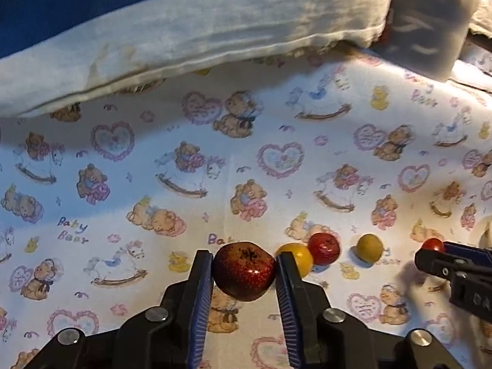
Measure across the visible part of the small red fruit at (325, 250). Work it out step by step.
Physical size ~ 2.5 cm
Edge pixels: (317, 232), (331, 262)
Size in pixels = sqrt((331 - 317)**2 + (262 - 232)**2) = 33 px
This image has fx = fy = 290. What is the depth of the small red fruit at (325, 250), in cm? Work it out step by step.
Distance from the camera = focal length * physical size / size in pixels = 290 * 2.5 / 33 = 22.0 cm
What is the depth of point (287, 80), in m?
0.188
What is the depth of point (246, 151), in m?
0.223
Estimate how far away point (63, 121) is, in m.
0.196
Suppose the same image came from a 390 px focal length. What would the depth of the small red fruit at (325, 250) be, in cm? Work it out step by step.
Distance from the camera = focal length * physical size / size in pixels = 390 * 2.5 / 33 = 29.5 cm
